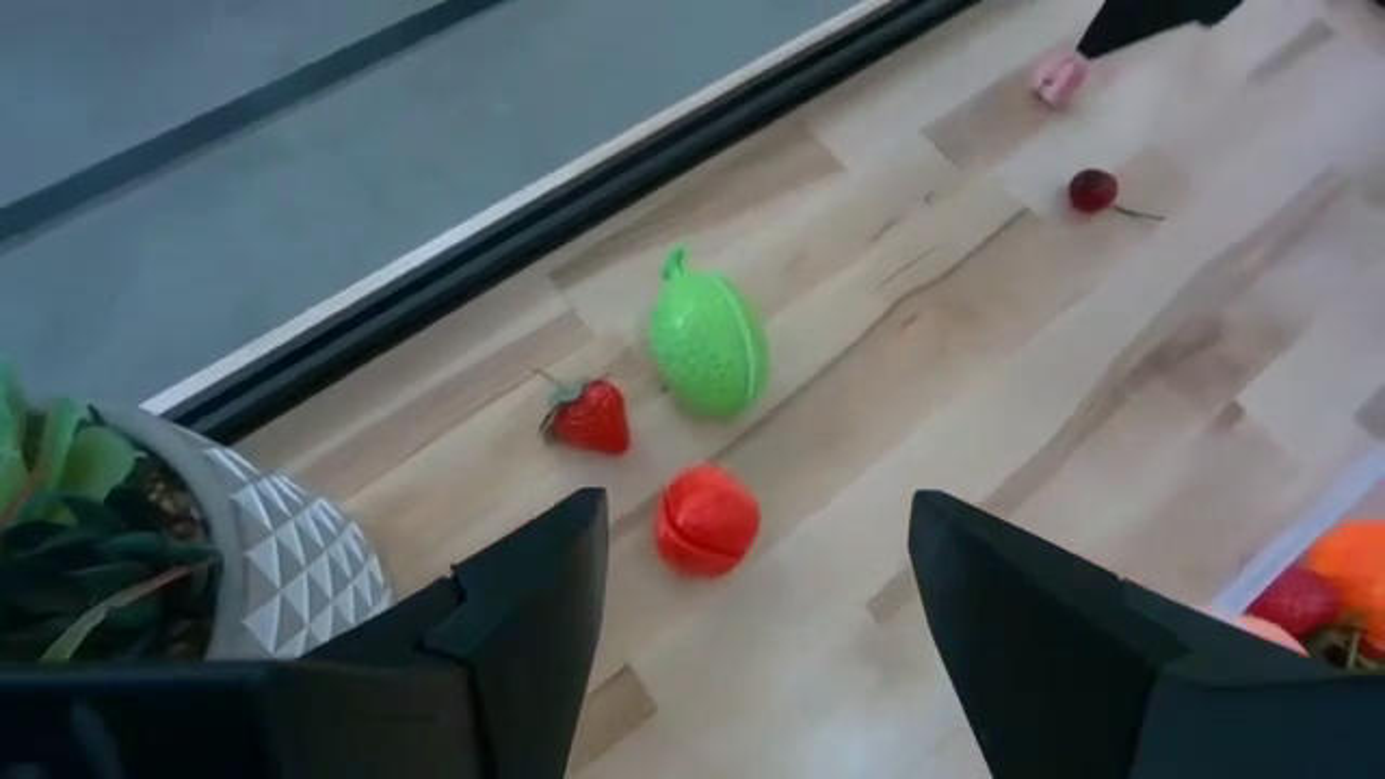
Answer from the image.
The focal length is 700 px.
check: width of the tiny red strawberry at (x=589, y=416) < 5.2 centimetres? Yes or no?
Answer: Yes.
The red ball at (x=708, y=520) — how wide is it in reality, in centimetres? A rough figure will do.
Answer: 4
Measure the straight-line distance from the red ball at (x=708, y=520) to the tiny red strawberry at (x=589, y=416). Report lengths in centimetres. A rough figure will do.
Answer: 7
